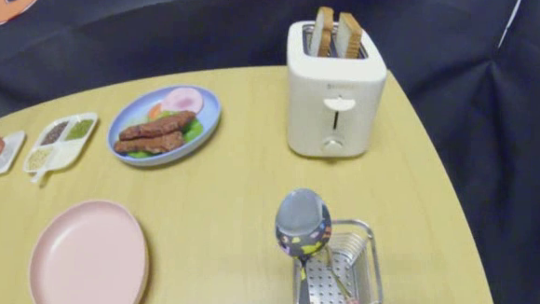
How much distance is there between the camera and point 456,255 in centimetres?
31.5

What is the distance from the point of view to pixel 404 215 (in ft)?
1.217

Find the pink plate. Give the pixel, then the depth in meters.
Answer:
(88, 266), 0.324 meters

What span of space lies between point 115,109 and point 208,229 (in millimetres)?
419

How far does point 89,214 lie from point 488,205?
968mm

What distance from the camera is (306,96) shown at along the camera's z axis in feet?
1.208

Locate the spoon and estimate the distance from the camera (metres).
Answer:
(303, 224), 0.168 metres

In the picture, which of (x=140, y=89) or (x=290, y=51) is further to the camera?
(x=140, y=89)

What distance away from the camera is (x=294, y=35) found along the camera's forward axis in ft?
1.465

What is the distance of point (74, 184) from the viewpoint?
0.444 m

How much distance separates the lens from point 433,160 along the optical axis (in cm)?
44.8

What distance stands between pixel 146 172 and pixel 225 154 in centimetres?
13.3

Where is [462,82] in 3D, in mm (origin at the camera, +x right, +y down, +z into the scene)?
(558, -279, 757)

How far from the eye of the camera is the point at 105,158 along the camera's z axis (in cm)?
48.6

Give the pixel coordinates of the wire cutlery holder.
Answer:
(355, 269)

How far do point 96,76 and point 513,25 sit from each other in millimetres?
1176

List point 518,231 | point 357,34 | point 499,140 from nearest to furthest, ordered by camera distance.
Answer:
point 357,34, point 518,231, point 499,140

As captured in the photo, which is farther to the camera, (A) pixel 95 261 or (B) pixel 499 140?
(B) pixel 499 140

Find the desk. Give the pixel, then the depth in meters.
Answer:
(214, 179), 0.437 meters

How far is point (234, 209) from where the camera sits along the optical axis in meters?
0.395

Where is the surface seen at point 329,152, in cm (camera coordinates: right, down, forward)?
(8.5, 0.0, 43.1)
